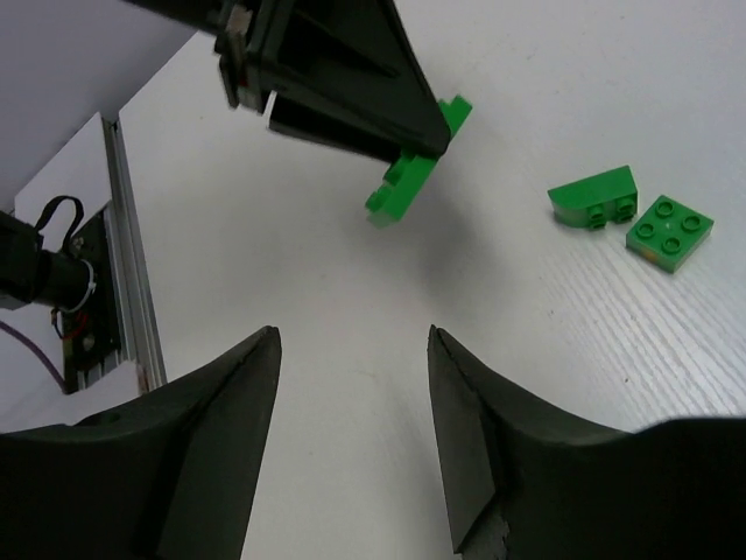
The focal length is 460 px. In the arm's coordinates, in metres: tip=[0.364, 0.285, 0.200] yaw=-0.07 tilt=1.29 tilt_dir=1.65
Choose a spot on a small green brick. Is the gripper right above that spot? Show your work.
Small green brick: at (671, 230)
Where the gripper would land: (488, 401)
Error right in the picture ≈ 0.119 m
Error up in the picture ≈ 0.087 m
Picture right, in the arm's axes = (cos(yaw), sin(yaw)) = (cos(-0.07), sin(-0.07)) = (0.998, -0.070)
Picture up, in the arm's axes = (-sin(yaw), cos(yaw)) = (0.070, 0.998)
Move = error right × picture right + error up × picture up = 0.119 × (0.998, -0.070) + 0.087 × (0.070, 0.998) = (0.125, 0.078) m
Target = tip + move = (0.364, 0.285) + (0.125, 0.078) = (0.489, 0.363) m
Length of the move = √(0.125² + 0.078²) = 0.147 m
Lined up (within 0.02 m)? 0.147 ≥ 0.02, so no
